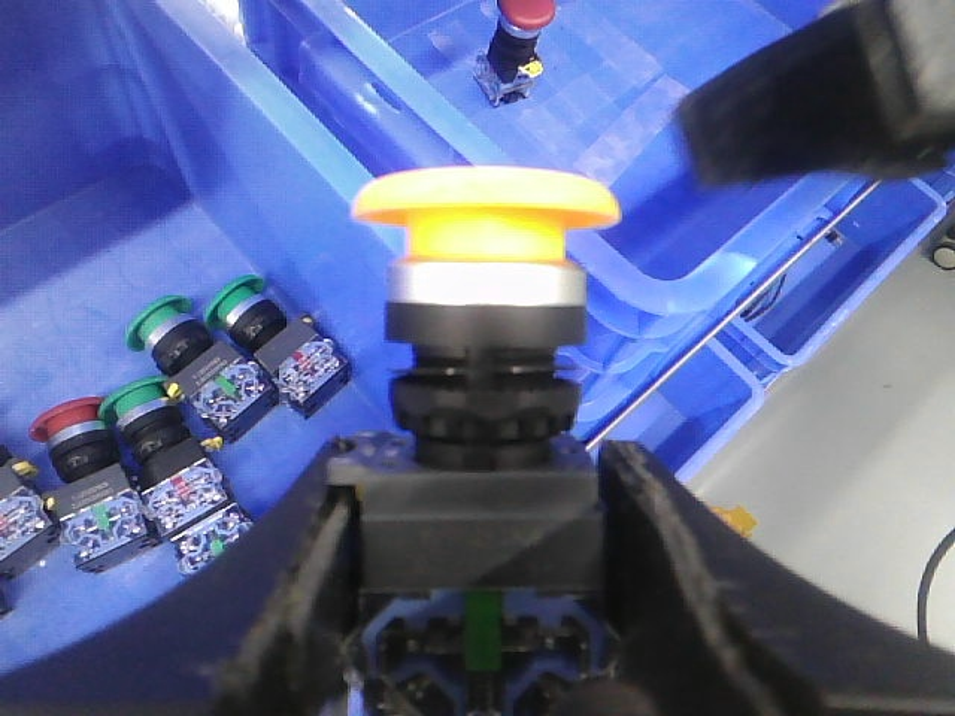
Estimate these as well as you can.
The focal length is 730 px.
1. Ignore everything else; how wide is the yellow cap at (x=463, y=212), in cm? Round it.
Around 1 centimeter, I'd say.
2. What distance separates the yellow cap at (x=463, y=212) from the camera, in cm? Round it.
Maybe 8 centimeters.
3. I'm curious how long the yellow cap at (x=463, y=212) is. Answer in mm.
around 32 millimeters
